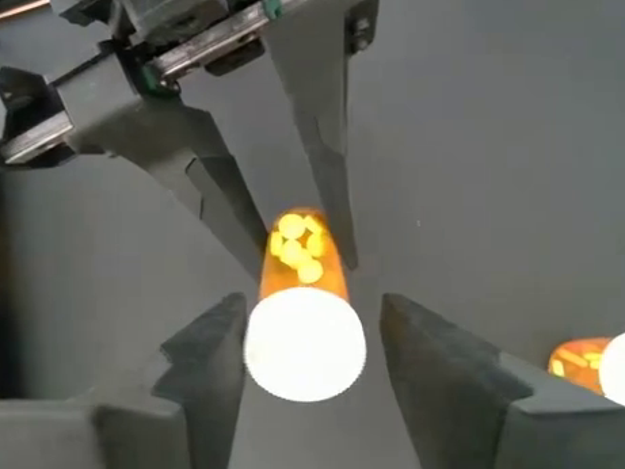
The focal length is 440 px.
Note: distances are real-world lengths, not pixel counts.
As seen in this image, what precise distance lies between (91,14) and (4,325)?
0.274m

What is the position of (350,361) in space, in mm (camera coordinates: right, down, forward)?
(8, 26, 91)

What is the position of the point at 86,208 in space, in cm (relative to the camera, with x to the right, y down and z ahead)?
(-17.0, -2.0, 31.4)

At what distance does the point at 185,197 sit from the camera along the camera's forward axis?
13.2cm

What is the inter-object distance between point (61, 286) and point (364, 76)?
26.9cm

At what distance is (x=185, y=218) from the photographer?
1.014 feet

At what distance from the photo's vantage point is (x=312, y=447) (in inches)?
10.63

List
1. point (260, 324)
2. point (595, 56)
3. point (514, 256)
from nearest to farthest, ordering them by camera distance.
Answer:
point (260, 324), point (514, 256), point (595, 56)

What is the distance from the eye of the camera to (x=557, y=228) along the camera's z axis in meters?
0.297

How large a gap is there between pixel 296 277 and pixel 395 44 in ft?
0.916

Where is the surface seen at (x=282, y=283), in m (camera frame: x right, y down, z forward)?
(-0.008, 0.012, 0.107)

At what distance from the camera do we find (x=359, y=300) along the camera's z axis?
29.1 cm

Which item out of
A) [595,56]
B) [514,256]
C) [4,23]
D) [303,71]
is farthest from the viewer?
[4,23]

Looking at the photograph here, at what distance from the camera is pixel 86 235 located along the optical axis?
309 millimetres

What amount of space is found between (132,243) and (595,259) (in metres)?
0.308

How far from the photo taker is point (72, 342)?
0.291m

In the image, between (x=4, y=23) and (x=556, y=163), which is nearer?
(x=556, y=163)

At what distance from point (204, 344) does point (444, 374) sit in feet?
0.135

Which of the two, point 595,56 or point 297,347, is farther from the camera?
point 595,56

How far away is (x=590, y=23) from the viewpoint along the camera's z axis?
0.330 meters

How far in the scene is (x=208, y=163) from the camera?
5.29 inches

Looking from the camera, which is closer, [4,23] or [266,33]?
[266,33]

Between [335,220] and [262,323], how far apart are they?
0.171 feet
